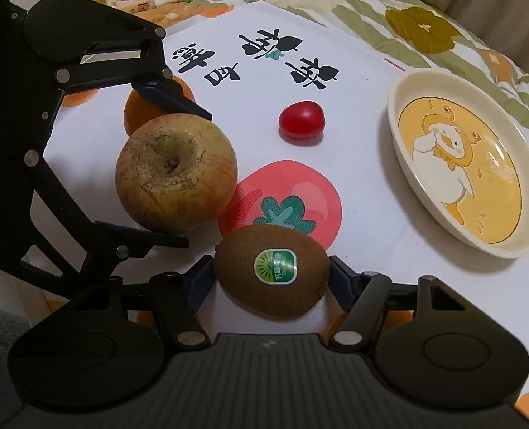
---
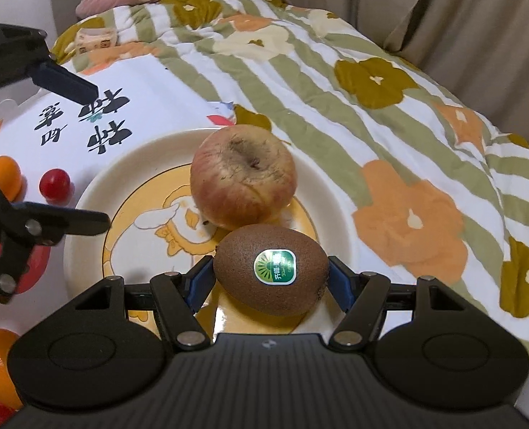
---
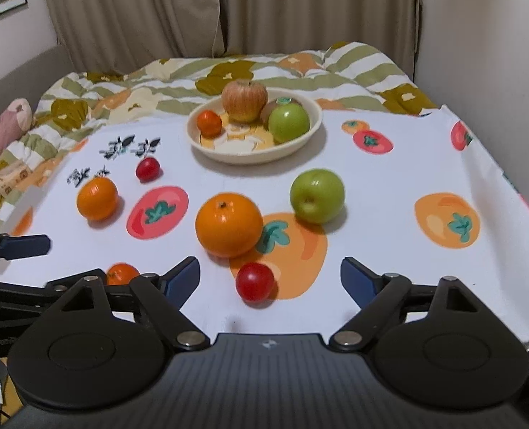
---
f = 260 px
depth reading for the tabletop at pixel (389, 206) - 270 mm
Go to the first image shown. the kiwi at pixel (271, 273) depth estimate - 117 mm
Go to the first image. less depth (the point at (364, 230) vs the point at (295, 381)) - The point at (295, 381)
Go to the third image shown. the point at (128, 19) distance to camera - 1052 mm
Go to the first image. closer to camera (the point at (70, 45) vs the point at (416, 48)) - The point at (70, 45)
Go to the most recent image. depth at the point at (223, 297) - 221 mm
